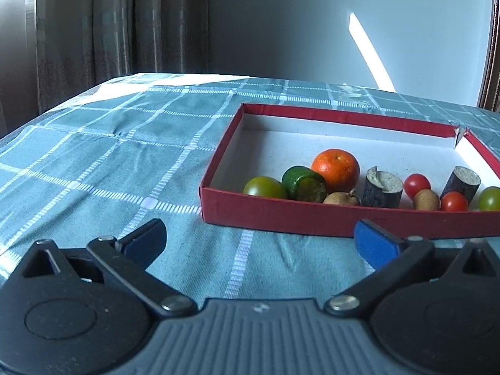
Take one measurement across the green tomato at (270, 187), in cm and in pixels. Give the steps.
Real size ≈ 3.0 cm
Edge pixels: (246, 183), (286, 190)
Apparent size = √((286 - 246)² + (190 - 183)²) = 41 px
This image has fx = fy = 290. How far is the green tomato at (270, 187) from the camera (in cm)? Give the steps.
Depth = focal length · real size / apparent size = 290 · 3.0 / 41 = 21.2 cm
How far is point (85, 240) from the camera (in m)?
0.181
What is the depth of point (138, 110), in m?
0.421
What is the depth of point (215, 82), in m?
0.604
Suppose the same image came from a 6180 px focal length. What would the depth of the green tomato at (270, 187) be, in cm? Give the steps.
Depth = focal length · real size / apparent size = 6180 · 3.0 / 41 = 452.2 cm
